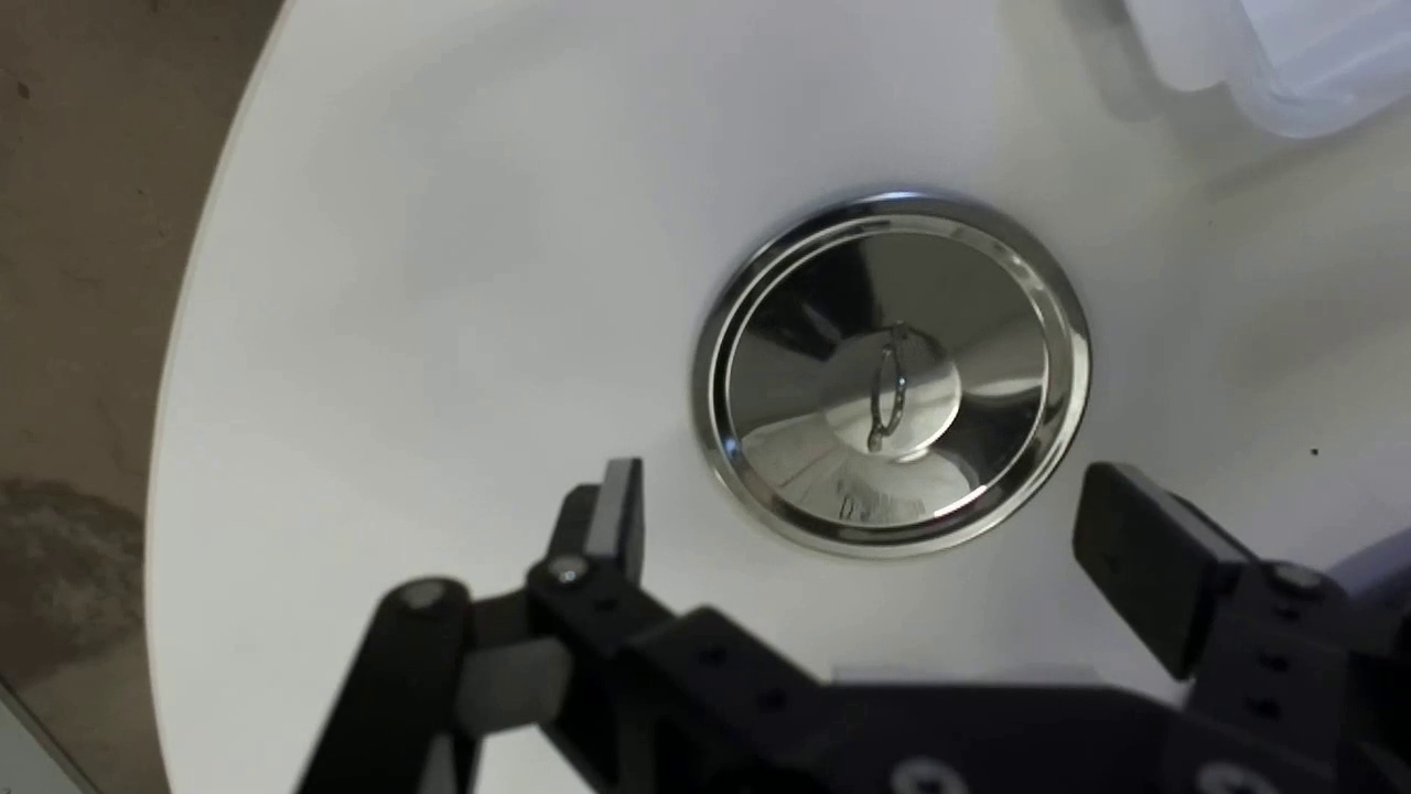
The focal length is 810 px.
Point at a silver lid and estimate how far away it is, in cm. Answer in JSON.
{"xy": [894, 351], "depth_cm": 20.4}
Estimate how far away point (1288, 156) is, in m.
0.187
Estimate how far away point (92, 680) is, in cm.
133.0
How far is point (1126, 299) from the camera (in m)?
0.201
